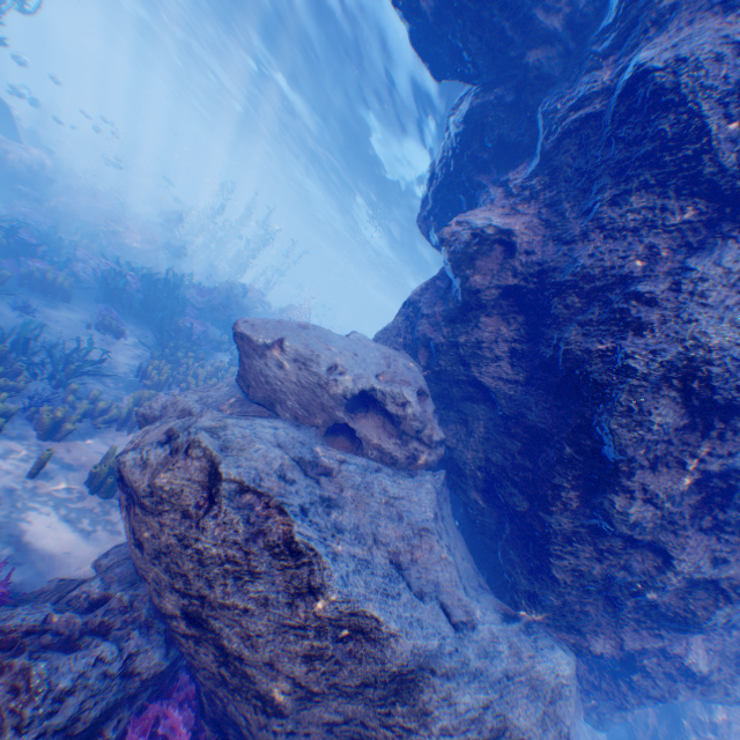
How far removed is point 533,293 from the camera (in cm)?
557

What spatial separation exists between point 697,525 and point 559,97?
20.0 ft

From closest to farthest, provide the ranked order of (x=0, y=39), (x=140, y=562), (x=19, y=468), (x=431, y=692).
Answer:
(x=431, y=692), (x=140, y=562), (x=19, y=468), (x=0, y=39)

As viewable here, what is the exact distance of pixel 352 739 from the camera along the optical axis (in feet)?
13.0

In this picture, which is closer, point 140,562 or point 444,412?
point 140,562

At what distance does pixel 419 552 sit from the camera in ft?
16.9

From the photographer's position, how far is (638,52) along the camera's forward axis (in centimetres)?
440

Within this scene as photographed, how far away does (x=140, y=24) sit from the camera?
102 ft

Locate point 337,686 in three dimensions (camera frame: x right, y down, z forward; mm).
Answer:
(-338, 3247, 3799)

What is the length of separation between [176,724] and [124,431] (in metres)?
5.88

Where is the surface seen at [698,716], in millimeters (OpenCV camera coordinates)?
(7606, 8007, 8555)

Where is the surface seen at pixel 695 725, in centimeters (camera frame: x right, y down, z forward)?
(751, 821, 854)

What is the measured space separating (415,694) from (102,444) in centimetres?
727

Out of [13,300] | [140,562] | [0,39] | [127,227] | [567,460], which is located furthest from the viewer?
[127,227]

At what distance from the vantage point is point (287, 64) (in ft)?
58.1

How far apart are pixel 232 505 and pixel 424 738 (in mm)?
3091

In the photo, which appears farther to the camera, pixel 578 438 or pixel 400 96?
pixel 400 96

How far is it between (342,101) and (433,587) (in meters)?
19.2

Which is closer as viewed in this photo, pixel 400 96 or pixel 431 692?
pixel 431 692

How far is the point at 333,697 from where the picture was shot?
381cm

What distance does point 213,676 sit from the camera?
13.1 ft

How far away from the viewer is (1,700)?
300 centimetres

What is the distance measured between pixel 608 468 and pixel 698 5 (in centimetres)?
529
